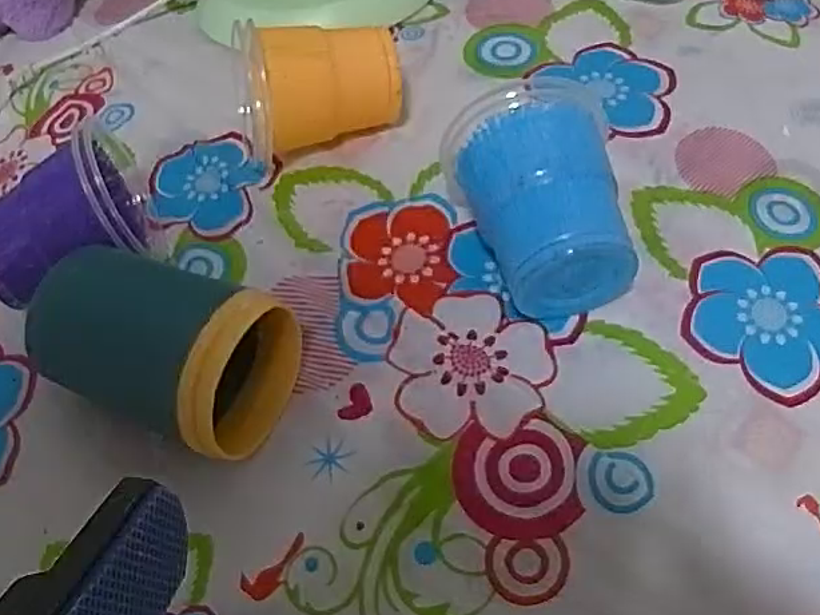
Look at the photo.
Input: Would it be a mistake to describe the purple cup at <74, 198> as being to the left of the blue cup at <526, 162> in this photo?
Output: No
Input: To slip past the purple cup at <74, 198> without contact, should the gripper travel along the right or left part of the frame?
Output: Right
Input: Scanning the picture right to left like Arabic text, which would you reach first, the blue cup at <526, 162> or the orange cup at <326, 83>?
Output: The blue cup
